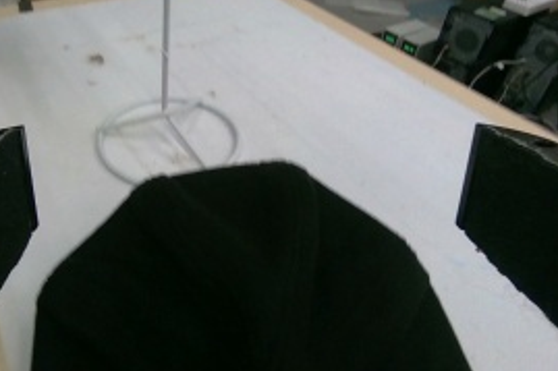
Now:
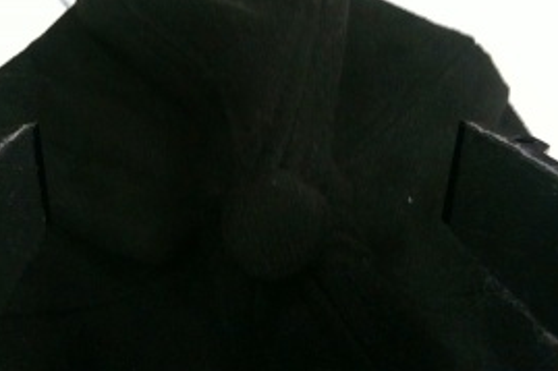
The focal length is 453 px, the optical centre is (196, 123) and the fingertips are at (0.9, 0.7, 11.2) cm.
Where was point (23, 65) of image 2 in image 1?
[96, 250]
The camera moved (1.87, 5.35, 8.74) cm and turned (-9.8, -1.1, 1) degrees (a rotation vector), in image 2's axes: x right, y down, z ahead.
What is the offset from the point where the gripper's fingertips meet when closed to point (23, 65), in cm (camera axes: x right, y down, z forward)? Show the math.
Same point in image 1: (96, 250)
Lens distortion: small
Corrected for the turn = (96, 250) rotated by (9.8, 1.1, -1) degrees = (110, 171)
Parallax in y = 171 - 65 = 106 px
Pixels from centre = 171 - 123 = 48 px
Depth = (focal length × move down - pixels from centre × move ahead) / parallax = (453 × 5.35 - 48 × 8.74) / 106 = (2423.55 - 419.52) / 106 = 2004.03 / 106 = 18.9 cm
Right of the camera = (x - centre x) × depth / focal length = (23 - 196) × 18.9 / 453 = -7.2 cm
Down from the camera = (y - centre y) × depth / focal length = (65 - 123) × 18.9 / 453 = -2.4 cm
From the fingertips = (right, down, depth) - fingertips = (-7.2, -2.4, 18.9) - (0.9, 0.7, 11.2) = (-8.1, -3.1, 7.7) cm
Between the fingers? no
